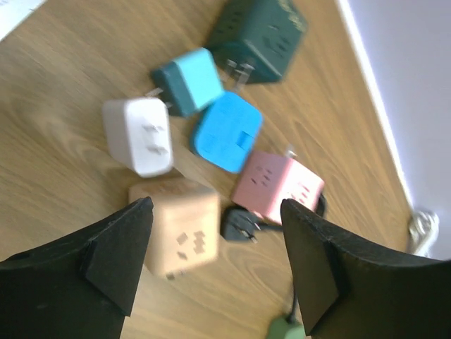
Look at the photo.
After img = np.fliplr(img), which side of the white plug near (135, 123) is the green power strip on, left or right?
left
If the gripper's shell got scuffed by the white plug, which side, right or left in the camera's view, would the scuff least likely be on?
right
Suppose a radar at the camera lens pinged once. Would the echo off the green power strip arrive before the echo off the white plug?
no
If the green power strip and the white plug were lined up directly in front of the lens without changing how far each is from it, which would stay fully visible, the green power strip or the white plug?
the white plug
